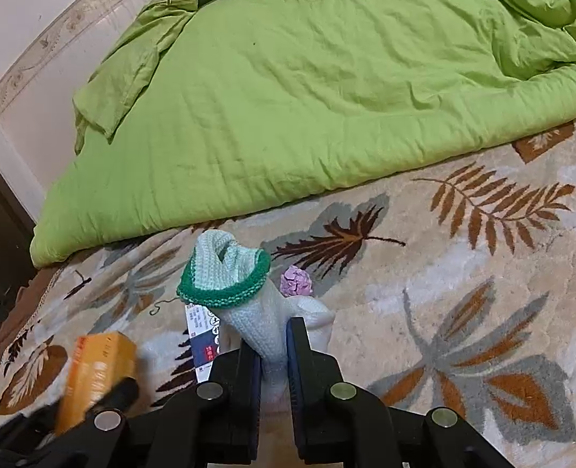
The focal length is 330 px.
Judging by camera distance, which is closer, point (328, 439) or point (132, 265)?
point (328, 439)

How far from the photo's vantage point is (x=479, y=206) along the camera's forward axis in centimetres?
27.8

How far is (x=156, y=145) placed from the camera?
17.69 inches

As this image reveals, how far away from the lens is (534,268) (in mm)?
198

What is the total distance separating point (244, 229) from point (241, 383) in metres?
0.331

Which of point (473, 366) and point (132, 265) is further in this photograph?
point (132, 265)

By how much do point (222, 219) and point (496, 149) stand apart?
1.216ft

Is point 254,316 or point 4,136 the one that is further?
point 4,136

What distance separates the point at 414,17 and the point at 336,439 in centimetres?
54.1

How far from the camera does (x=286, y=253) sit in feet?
1.114

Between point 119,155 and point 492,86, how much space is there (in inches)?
22.70

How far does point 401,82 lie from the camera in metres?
0.389

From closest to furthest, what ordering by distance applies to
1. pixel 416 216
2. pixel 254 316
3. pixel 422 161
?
pixel 254 316
pixel 416 216
pixel 422 161

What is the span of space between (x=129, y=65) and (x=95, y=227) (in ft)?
0.937

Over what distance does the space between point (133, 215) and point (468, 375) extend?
1.500 ft

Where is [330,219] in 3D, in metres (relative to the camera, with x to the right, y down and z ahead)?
(0.047, -0.016, 0.358)

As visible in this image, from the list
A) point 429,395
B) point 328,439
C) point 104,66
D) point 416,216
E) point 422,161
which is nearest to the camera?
point 328,439

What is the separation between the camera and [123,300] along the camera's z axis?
1.244 ft

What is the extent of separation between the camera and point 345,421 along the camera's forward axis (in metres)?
0.067

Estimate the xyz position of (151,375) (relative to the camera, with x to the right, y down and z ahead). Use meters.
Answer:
(-0.117, 0.123, 0.250)

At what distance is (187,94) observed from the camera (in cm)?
44.4

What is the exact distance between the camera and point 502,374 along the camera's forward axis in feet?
0.512

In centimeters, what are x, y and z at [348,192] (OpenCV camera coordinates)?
(7.2, -4.9, 38.5)
